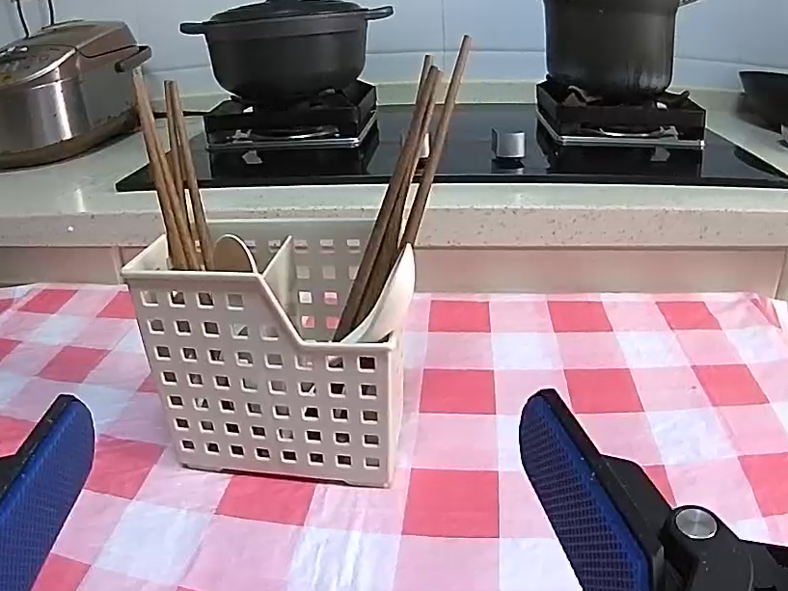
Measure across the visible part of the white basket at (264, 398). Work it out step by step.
Actual span ~ 16.1 cm
Edges: (262, 220), (262, 472)
Span in the image = 472 - 220 = 252 px
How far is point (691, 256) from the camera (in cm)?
49.9
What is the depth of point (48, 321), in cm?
59.3
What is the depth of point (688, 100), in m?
0.65
